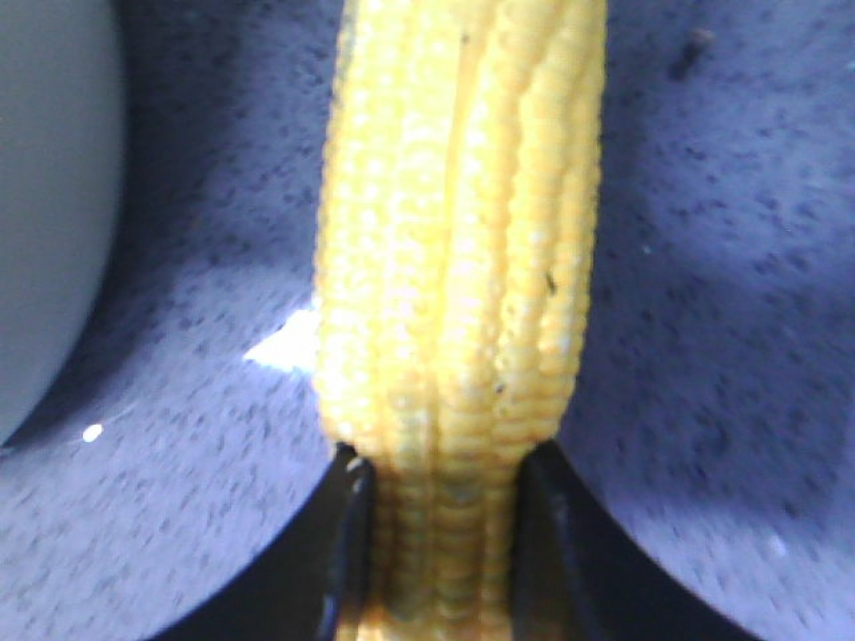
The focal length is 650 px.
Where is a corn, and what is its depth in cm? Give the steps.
Location: (458, 212)
Edge pixels: (320, 308), (582, 327)
Size in the image = √((582 − 320)² + (327 − 308)²) = 263 px
Physical size ≈ 4.4 cm
Distance = focal length × physical size ÷ size in the image = 650 × 4.4 ÷ 263 = 10.9 cm
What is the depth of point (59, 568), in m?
0.195
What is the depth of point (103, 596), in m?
0.193
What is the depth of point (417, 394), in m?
0.104
